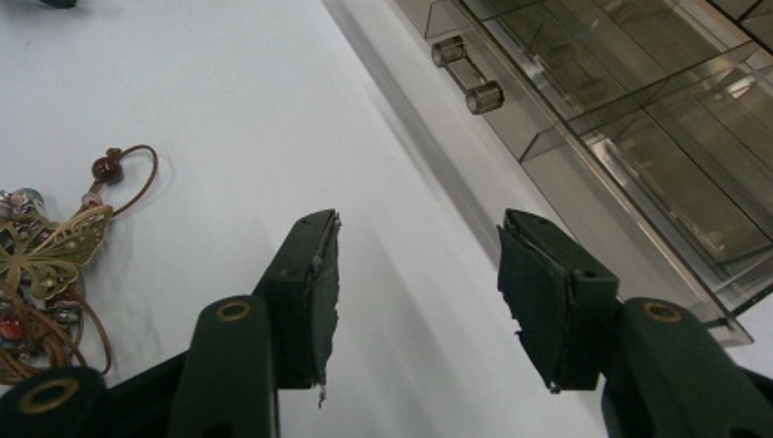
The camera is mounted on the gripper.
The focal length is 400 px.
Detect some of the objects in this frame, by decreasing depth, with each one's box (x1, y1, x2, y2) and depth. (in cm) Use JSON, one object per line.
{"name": "butterfly pendant necklace", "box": [0, 144, 159, 385], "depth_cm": 12.2}
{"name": "black object", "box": [0, 210, 341, 438], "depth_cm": 7.2}
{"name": "black object", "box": [500, 210, 773, 438], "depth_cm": 6.5}

